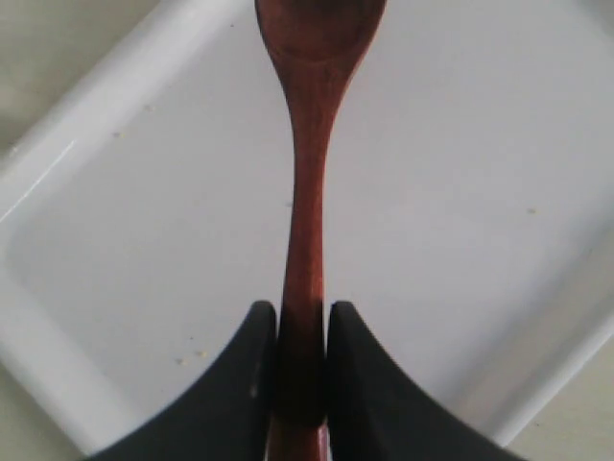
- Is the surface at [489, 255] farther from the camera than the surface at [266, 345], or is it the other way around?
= surface at [489, 255]
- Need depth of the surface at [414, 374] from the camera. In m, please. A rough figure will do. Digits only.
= 0.17
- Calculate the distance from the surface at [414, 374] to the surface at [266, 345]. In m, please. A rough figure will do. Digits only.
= 0.10
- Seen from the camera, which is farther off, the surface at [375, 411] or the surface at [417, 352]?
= surface at [417, 352]
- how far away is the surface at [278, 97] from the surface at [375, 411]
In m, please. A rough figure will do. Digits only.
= 0.13
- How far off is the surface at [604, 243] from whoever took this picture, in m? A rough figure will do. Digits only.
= 0.18
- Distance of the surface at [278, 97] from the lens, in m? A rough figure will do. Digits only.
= 0.18
